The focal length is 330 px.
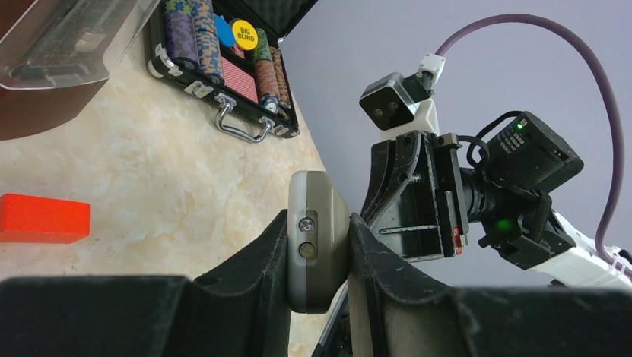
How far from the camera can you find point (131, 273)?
28.6cm

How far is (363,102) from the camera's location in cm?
29.8

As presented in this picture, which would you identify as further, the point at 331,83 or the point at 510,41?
the point at 331,83

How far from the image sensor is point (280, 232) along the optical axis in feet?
0.37

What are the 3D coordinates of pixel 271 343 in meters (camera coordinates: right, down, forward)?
(-0.010, 0.037, 0.074)

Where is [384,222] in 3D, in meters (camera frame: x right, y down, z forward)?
(0.050, 0.032, 0.239)

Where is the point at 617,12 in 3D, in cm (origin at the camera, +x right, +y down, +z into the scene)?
(53.9, -29.7, 57.7)

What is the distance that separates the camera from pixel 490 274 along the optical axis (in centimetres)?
76.1

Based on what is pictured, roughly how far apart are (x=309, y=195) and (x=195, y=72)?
1.128ft

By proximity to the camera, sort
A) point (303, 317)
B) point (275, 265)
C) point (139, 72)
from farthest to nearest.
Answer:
point (303, 317) > point (139, 72) > point (275, 265)

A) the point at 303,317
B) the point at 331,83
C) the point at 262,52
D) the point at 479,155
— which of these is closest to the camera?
the point at 479,155

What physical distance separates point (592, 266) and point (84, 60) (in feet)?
1.69

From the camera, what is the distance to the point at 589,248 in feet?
1.20

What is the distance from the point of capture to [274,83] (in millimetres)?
565

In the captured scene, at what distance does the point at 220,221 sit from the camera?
1.334ft

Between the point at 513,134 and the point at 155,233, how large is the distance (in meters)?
0.34

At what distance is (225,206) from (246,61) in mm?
276

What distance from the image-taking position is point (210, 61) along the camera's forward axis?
0.42m

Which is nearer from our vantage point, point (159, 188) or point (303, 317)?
point (159, 188)

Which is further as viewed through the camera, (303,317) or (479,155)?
(303,317)

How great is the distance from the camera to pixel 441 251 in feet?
0.81

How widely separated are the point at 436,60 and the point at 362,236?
0.23 metres

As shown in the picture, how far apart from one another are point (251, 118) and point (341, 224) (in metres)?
0.43
